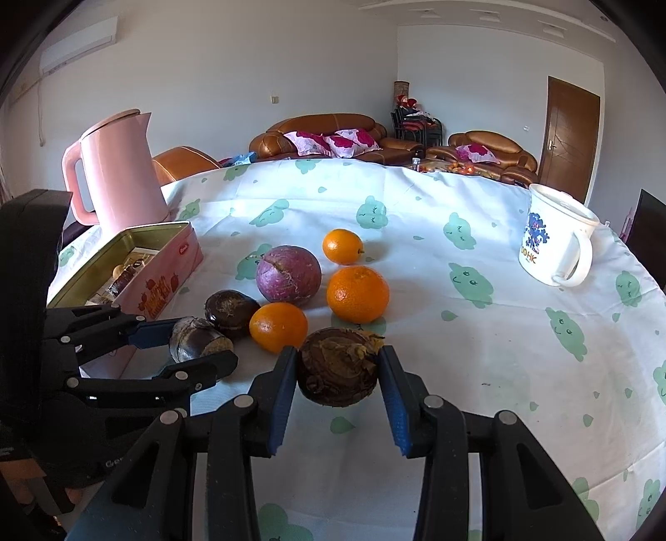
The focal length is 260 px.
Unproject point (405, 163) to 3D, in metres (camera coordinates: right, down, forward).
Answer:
(0.839, -1.492, 2.771)

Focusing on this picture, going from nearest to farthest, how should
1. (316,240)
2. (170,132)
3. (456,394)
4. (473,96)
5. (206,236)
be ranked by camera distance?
(456,394) → (316,240) → (206,236) → (170,132) → (473,96)

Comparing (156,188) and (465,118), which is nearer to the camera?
(156,188)

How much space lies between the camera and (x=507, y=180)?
2252 mm

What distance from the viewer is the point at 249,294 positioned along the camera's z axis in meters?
0.223

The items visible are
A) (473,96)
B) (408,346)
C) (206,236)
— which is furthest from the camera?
(473,96)

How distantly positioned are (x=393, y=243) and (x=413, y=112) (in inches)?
159.99

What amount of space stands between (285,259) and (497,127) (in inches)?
166.04

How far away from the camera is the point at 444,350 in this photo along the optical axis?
169 mm

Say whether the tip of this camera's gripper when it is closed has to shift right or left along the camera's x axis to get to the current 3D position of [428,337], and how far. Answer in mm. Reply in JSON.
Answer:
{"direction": "right", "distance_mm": 68}

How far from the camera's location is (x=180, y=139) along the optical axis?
1.780 m

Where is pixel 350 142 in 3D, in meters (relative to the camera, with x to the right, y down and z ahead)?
(0.154, -1.567, 2.456)

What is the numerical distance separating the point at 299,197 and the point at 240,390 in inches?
11.69

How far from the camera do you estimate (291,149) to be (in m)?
2.215

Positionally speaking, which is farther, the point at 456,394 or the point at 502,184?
the point at 502,184

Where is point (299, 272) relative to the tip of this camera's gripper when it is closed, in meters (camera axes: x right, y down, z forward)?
(-0.027, -0.047, 0.055)

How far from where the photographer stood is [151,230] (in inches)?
10.64

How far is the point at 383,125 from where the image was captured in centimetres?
356.1

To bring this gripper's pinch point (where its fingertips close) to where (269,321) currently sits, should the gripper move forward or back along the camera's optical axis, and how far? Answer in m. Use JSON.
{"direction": "forward", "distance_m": 0.032}

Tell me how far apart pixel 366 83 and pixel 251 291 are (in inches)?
163.57

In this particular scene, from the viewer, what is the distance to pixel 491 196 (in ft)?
1.003

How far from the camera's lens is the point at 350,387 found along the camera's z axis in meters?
0.105

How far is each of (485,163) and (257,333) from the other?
135.05 inches

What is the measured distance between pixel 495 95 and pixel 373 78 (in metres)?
1.919

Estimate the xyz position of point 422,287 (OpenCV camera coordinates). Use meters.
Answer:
(0.078, 0.001, 0.223)

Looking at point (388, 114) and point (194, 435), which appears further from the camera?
point (388, 114)

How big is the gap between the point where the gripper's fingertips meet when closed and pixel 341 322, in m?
0.066
